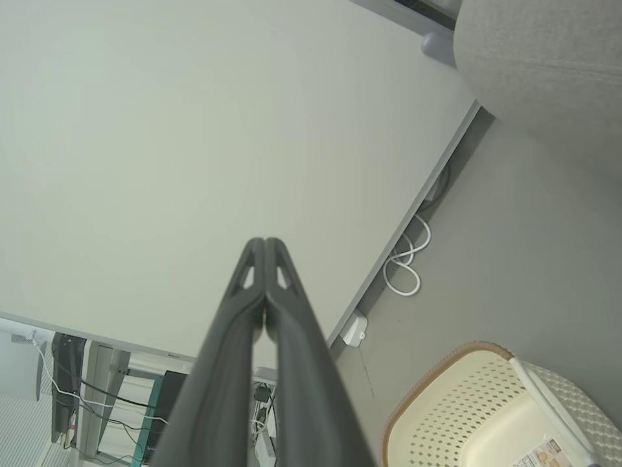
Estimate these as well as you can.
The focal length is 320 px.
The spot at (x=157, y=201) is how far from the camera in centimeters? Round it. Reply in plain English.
The spot at (x=157, y=201) lies at roughly 67 centimeters from the camera.

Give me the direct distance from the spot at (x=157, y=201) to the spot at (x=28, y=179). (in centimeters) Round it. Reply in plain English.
A string stretched from the spot at (x=157, y=201) to the spot at (x=28, y=179) would measure 27 centimeters.

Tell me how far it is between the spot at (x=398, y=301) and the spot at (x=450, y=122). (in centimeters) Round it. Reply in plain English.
Going straight from the spot at (x=398, y=301) to the spot at (x=450, y=122) covers 44 centimeters.

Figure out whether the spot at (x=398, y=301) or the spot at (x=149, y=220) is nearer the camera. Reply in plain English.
Of the spot at (x=149, y=220) and the spot at (x=398, y=301), the camera is closer to the spot at (x=149, y=220).

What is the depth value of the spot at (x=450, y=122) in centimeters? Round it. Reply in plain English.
As far as I can tell, the spot at (x=450, y=122) is 70 centimeters from the camera.

